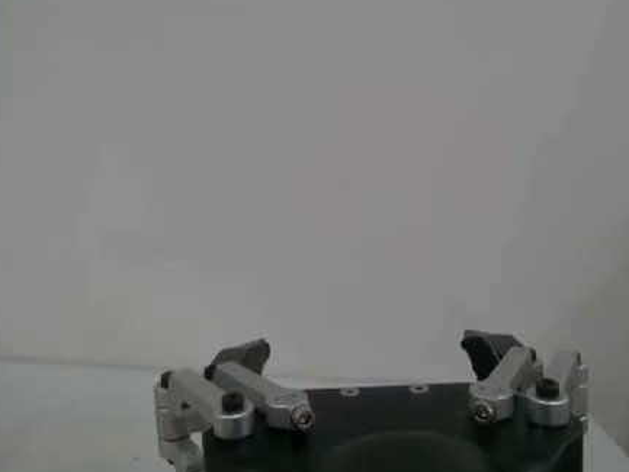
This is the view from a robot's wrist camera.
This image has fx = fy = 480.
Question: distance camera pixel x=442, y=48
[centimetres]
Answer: 45.3 cm, roughly.

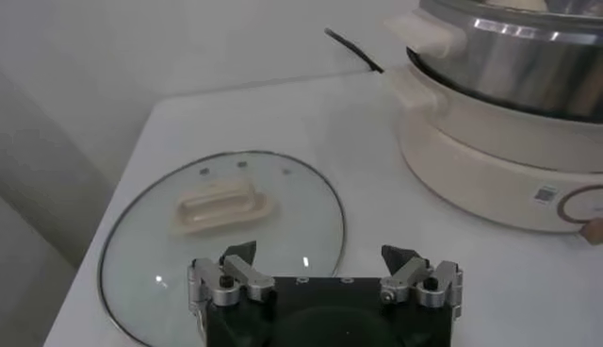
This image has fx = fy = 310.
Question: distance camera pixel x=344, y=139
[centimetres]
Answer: 48.9 cm, roughly.

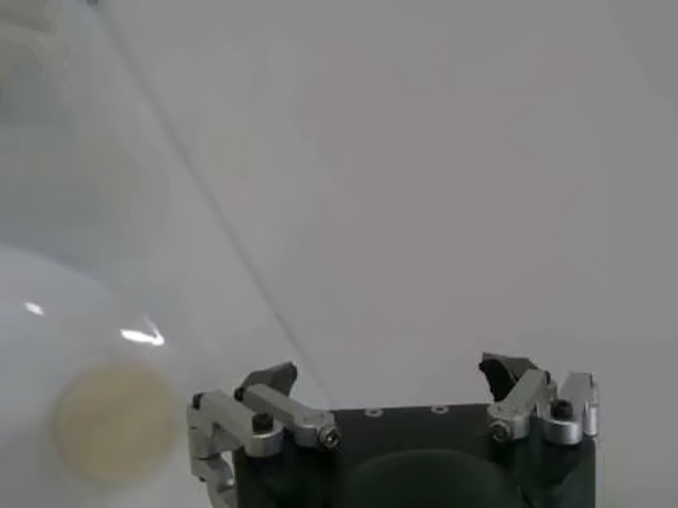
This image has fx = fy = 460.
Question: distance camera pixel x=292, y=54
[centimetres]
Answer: 53.9 cm, roughly.

